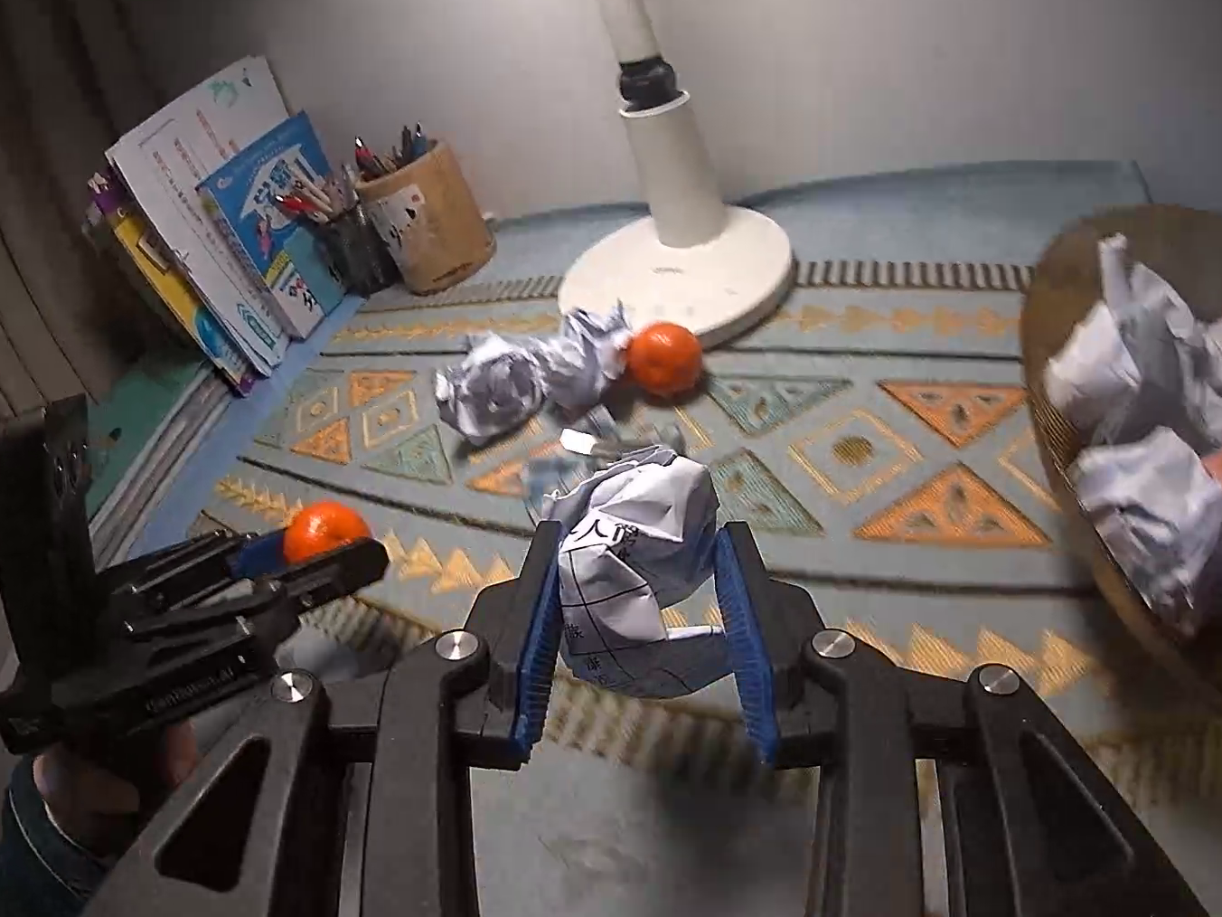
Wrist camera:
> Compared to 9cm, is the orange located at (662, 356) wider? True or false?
False
